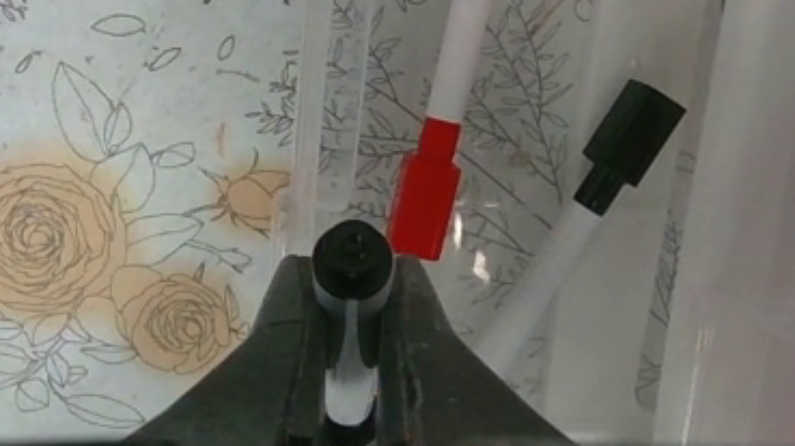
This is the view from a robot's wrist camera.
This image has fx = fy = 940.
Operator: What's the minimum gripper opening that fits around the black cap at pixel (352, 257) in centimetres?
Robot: 1.1 centimeters.
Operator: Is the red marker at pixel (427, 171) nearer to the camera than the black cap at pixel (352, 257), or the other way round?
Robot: The black cap.
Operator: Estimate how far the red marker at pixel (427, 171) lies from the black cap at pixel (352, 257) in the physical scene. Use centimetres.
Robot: 9.7 centimeters.
